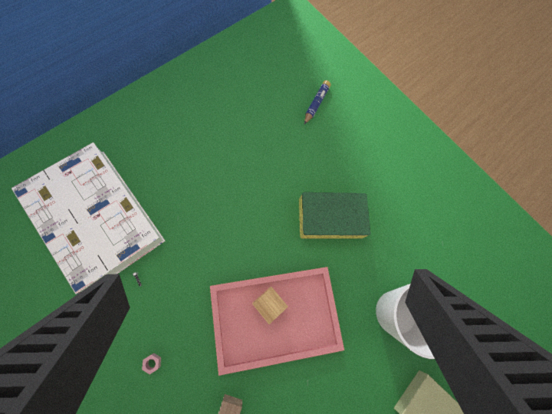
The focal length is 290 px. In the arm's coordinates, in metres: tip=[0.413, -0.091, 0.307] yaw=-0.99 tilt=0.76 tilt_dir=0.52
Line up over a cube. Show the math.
Cube: pixel (270, 305)
Going straight down, the gripper lands at: (254, 287)
Gap right in the image ~ 0.020 m
Gap up in the image ~ -0.023 m
Image right, in the arm's axes = (cos(yaw), sin(yaw)) = (cos(-0.99), sin(-0.99)) = (0.549, -0.836)
Image up, in the arm's axes = (-sin(yaw), cos(yaw)) = (0.836, 0.549)
Move = gap right * image right + gap up * image up = 0.020 * (0.549, -0.836) + (-0.023) * (0.836, 0.549) = (-0.008, -0.029) m
Target = tip + move = (0.413, -0.091) + (-0.008, -0.029) = (0.405, -0.120) m
Length of the move = sqrt((-0.008)**2 + (-0.029)**2) = 0.030 m
Lined up to begin with (within 0.02 m)? 0.030 >= 0.02, so no
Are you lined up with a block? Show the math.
Block: pixel (231, 405)
Going straight down, the gripper lands at: (254, 287)
Gap right in the image ~ -0.027 m
Gap up in the image ~ -0.136 m
Image right, in the arm's axes = (cos(yaw), sin(yaw)) = (cos(-0.99), sin(-0.99)) = (0.549, -0.836)
Image up, in the arm's axes = (-sin(yaw), cos(yaw)) = (0.836, 0.549)
Move = gap right * image right + gap up * image up = -0.027 * (0.549, -0.836) + (-0.136) * (0.836, 0.549) = (-0.129, -0.052) m
Target = tip + move = (0.413, -0.091) + (-0.129, -0.052) = (0.284, -0.143) m
Length of the move = sqrt((-0.129)**2 + (-0.052)**2) = 0.139 m
Lined up (within 0.02 m)? 0.139 >= 0.02, so no
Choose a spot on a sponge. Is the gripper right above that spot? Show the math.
Sponge: pixel (333, 215)
Going straight down, the gripper lands at: (254, 287)
Gap right in the image ~ 0.112 m
Gap up in the image ~ 0.098 m
Image right, in the arm's axes = (cos(yaw), sin(yaw)) = (cos(-0.99), sin(-0.99)) = (0.549, -0.836)
Image up, in the arm's axes = (-sin(yaw), cos(yaw)) = (0.836, 0.549)
Move = gap right * image right + gap up * image up = 0.112 * (0.549, -0.836) + 0.098 * (0.836, 0.549) = (0.143, -0.040) m
Target = tip + move = (0.413, -0.091) + (0.143, -0.040) = (0.556, -0.131) m
Length of the move = sqrt(0.143**2 + (-0.040)**2) = 0.148 m
Lined up (within 0.02 m)? 0.148 >= 0.02, so no
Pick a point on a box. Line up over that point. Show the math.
Box: pixel (426, 398)
Going straight down, the gripper lands at: (254, 287)
Gap right in the image ~ 0.220 m
Gap up in the image ~ -0.139 m
Image right, in the arm's axes = (cos(yaw), sin(yaw)) = (cos(-0.99), sin(-0.99)) = (0.549, -0.836)
Image up, in the arm's axes = (-sin(yaw), cos(yaw)) = (0.836, 0.549)
Move = gap right * image right + gap up * image up = 0.220 * (0.549, -0.836) + (-0.139) * (0.836, 0.549) = (0.005, -0.260) m
Target = tip + move = (0.413, -0.091) + (0.005, -0.260) = (0.418, -0.351) m
Length of the move = sqrt(0.005**2 + (-0.260)**2) = 0.260 m
Lined up to begin with (within 0.02 m)? 0.260 >= 0.02, so no
